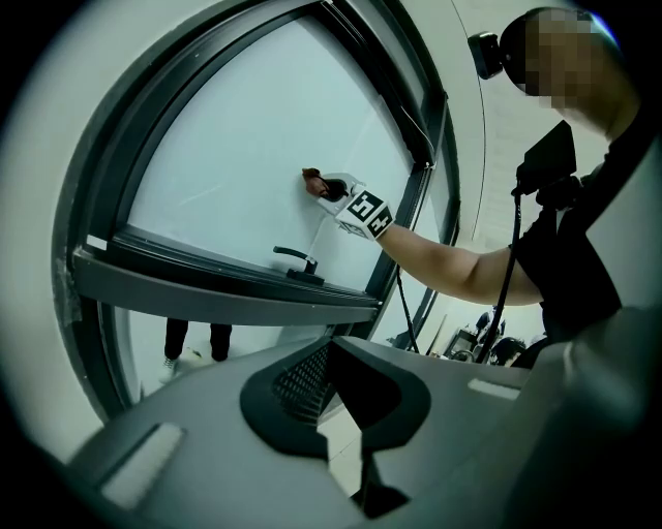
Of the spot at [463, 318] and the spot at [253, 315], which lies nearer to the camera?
the spot at [253, 315]
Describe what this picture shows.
A wide, curved view shows a person in a dark top reaching an arm toward a dark-framed window, with another person's legs visible lower down.
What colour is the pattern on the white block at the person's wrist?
Black
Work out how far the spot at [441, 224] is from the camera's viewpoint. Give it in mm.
1740 millimetres
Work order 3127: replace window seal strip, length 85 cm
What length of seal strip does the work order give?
85 cm
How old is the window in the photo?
Can't tell from the photo
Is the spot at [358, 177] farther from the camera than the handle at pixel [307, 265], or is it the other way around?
the spot at [358, 177]
